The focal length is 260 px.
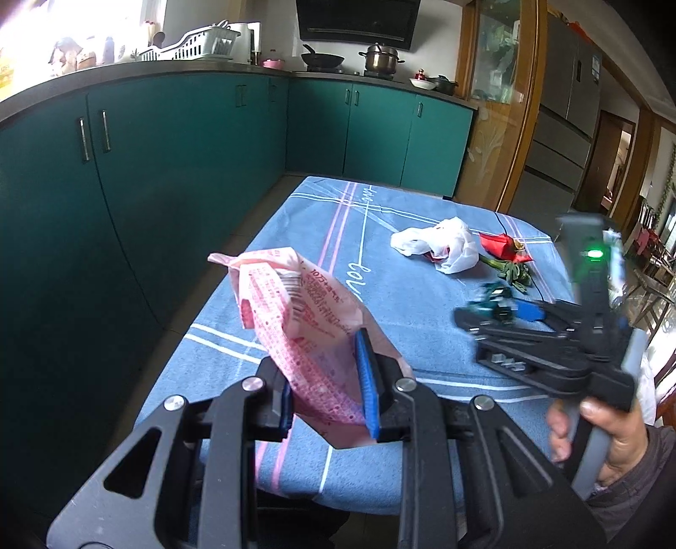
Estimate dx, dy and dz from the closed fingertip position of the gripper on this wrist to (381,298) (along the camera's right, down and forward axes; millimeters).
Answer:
(57, -7, 137)

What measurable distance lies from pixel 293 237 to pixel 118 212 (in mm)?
459

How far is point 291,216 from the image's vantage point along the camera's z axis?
15.10 inches

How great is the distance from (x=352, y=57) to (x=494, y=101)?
45.93 inches

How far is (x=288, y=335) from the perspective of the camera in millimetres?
85

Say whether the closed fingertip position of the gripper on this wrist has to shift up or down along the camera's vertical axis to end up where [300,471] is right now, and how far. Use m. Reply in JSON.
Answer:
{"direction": "down", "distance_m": 0.097}

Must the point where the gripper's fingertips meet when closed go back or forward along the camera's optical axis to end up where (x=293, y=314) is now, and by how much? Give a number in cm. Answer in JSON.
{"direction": "back", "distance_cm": 4.0}

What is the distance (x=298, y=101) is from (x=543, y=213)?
6.556 ft

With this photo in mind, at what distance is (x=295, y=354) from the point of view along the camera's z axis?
0.084 metres

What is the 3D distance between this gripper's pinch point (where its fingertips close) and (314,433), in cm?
8.3

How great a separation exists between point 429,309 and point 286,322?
21.3cm

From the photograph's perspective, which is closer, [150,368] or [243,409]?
[243,409]

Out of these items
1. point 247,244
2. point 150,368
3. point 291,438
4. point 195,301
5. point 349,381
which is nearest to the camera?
point 349,381

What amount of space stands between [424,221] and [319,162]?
1507 millimetres

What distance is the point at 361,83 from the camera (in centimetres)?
134.2

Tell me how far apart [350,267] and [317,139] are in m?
1.609

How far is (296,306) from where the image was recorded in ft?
0.306

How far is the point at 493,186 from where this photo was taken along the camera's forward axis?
117.6cm

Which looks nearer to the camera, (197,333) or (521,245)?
(197,333)

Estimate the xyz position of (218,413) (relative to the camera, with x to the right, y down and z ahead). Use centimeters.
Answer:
(-3.1, 4.0, 6.1)

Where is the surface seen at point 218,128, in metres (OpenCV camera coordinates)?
(-0.401, -0.526, 0.789)

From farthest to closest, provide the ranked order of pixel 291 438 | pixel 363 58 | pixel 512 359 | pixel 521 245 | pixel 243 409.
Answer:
pixel 363 58, pixel 521 245, pixel 291 438, pixel 512 359, pixel 243 409

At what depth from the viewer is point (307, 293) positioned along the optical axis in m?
0.104

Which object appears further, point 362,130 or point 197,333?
point 362,130

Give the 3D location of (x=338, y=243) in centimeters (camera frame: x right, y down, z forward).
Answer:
(1.4, -3.6, 33.9)

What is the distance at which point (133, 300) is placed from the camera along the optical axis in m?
0.548

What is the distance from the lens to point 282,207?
1.331 feet
